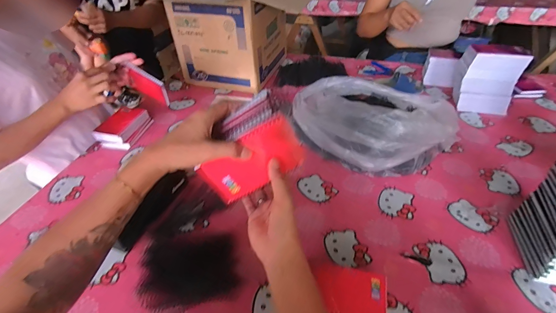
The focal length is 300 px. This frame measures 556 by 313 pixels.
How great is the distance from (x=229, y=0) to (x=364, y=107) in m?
0.50

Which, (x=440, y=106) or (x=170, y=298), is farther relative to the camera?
(x=440, y=106)

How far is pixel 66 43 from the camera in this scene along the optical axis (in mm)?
825

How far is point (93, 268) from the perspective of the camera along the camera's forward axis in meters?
0.35

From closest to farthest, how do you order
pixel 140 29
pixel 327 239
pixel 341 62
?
pixel 327 239, pixel 341 62, pixel 140 29

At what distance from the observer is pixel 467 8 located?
1.10m

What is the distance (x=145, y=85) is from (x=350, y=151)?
0.61 meters

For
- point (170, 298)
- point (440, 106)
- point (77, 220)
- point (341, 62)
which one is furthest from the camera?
point (341, 62)

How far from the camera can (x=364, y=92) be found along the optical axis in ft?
2.71

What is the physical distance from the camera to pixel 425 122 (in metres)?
0.61

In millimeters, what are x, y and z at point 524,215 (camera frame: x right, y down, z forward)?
(463, 111, 558)

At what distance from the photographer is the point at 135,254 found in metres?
0.55

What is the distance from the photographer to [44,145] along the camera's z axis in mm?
756

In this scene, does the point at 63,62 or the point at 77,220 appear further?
the point at 63,62

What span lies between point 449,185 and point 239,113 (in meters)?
0.53

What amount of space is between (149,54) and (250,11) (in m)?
0.80

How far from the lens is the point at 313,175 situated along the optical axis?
70.0cm

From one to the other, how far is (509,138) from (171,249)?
35.07 inches

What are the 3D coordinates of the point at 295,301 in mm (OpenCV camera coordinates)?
(20, 166, 340)

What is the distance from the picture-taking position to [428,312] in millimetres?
468

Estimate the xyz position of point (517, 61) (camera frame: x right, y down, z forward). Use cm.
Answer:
(64.3, -25.5, 79.8)

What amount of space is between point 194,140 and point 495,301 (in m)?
0.53
